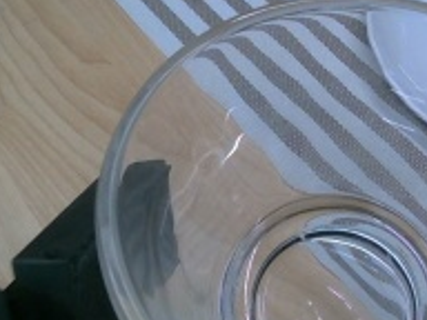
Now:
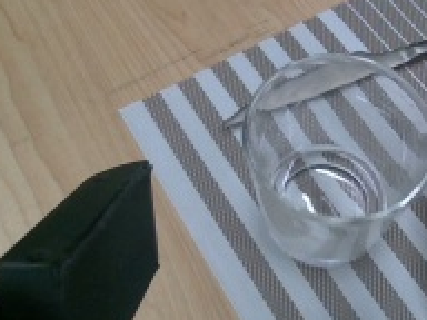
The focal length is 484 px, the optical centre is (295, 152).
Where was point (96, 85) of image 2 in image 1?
out of view
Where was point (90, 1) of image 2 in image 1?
out of view
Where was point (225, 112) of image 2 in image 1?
out of view
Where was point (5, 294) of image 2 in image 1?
on the gripper
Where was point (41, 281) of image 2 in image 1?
on the gripper
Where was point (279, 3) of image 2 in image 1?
out of view
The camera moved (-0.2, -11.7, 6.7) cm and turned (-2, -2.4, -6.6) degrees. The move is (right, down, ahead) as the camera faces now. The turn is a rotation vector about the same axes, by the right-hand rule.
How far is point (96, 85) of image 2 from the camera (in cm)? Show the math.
Same point in image 1: out of view, so can't triangulate
Estimated depth ≈ 28.7 cm
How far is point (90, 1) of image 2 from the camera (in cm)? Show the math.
Same point in image 1: out of view, so can't triangulate
Estimated depth ≈ 31.6 cm
